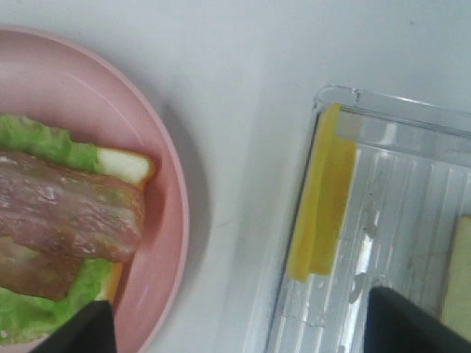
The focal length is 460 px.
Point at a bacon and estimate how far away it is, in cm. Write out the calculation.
Pixel: (60, 210)
Endpoints: (18, 243), (42, 161)
Size in the image = √((42 - 18)² + (243 - 161)²) = 85 px
Real size ≈ 4.4 cm
Distance from the camera = focal length · real size / size in the image = 460 · 4.4 / 85 = 23.8 cm
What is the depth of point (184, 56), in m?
0.276
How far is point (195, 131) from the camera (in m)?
0.276
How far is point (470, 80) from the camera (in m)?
0.283
